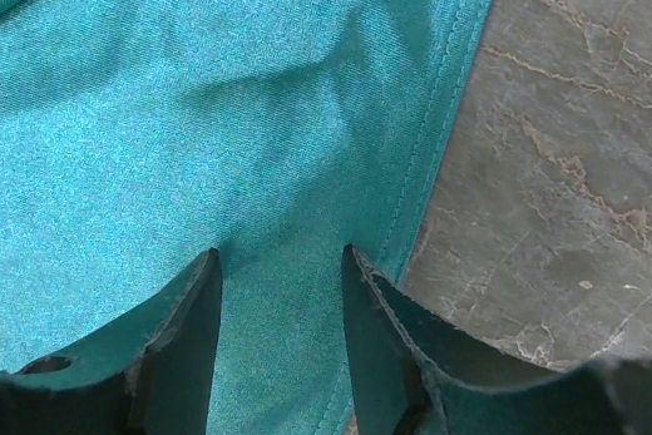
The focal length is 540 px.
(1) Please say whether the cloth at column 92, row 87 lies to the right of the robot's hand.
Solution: nope
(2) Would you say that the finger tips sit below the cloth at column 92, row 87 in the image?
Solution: yep
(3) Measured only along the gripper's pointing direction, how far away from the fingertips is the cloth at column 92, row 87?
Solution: roughly 3.6 cm
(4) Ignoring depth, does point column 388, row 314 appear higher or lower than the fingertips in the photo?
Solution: lower
